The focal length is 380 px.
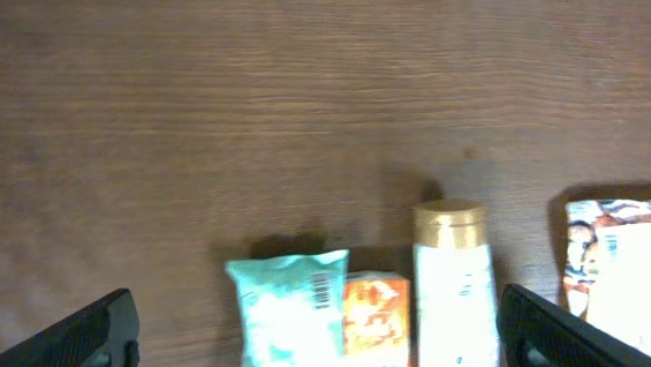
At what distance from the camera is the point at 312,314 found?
0.822ft

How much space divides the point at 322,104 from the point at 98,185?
167 millimetres

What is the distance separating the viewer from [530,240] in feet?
1.017

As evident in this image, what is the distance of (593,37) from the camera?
0.312 meters

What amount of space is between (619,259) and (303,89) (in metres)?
0.289

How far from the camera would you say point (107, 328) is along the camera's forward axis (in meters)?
0.082

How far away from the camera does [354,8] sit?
0.913 feet

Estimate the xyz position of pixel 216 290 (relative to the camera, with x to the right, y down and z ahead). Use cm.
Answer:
(-7.9, 7.7, 27.2)

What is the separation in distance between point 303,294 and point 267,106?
134 millimetres

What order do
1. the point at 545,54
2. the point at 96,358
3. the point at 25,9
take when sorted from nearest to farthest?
1. the point at 96,358
2. the point at 25,9
3. the point at 545,54

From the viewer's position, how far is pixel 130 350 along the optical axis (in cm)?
9.2

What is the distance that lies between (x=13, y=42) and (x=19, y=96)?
3.6 cm

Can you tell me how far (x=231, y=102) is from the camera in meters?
0.267

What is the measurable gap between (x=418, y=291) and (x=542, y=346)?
20.1cm

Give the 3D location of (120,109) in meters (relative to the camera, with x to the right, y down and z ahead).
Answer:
(-0.143, -0.052, 0.255)

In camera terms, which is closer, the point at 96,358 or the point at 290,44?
the point at 96,358

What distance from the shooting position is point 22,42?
24.4 cm

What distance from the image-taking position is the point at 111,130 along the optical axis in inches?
10.04

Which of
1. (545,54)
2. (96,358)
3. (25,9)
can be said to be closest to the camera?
(96,358)

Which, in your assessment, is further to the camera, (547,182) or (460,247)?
(547,182)

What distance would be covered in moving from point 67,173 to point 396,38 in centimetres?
25.6

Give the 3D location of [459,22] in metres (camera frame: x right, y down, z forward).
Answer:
(0.105, -0.127, 0.292)
